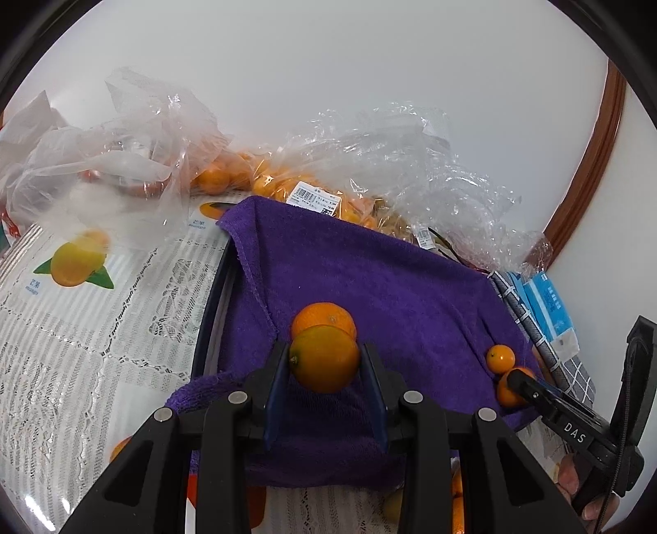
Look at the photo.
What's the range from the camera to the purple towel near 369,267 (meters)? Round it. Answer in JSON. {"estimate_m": 0.26}
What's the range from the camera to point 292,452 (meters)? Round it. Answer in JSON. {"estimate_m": 0.08}
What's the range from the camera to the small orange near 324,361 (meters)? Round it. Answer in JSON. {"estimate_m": 0.11}
